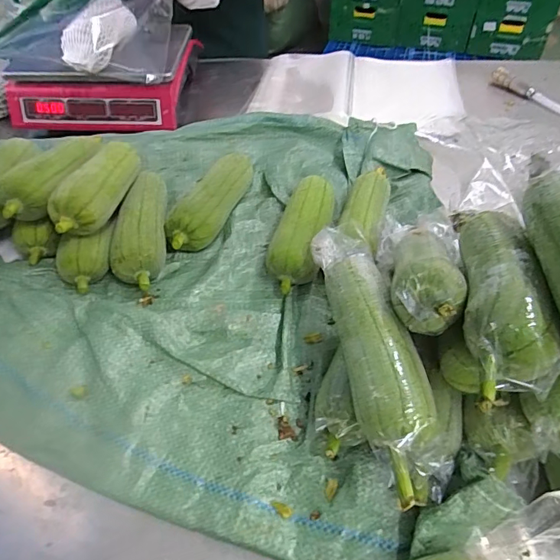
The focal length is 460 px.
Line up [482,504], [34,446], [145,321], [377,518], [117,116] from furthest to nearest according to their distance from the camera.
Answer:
[117,116], [145,321], [34,446], [377,518], [482,504]

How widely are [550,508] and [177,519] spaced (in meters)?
0.30

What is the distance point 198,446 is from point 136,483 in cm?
6.4

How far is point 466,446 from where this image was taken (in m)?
0.41

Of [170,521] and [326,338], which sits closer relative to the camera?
[170,521]

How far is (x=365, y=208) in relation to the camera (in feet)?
1.93

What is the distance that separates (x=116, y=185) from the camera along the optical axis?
558 millimetres

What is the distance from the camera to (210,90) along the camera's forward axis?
3.241 ft

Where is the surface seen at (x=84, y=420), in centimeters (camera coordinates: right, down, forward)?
(-20.0, 14.3, 46.5)

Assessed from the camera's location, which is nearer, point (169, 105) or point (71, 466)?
point (71, 466)

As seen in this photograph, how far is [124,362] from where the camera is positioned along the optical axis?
498 millimetres

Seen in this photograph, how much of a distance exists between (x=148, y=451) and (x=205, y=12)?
2.938ft

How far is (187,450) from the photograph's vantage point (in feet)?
1.47

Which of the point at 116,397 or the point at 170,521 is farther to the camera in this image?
the point at 116,397

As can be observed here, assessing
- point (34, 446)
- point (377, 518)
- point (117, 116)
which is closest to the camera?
point (377, 518)

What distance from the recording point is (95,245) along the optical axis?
0.57 m

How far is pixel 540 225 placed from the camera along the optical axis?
35.0 centimetres

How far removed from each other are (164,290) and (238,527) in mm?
296

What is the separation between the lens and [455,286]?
1.194ft

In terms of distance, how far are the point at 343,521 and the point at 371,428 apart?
0.330 ft

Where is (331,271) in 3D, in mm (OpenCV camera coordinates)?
(53, -9, 466)

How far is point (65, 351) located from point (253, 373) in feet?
0.70

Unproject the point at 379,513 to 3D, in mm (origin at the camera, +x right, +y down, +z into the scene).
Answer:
(87, 205, 399)
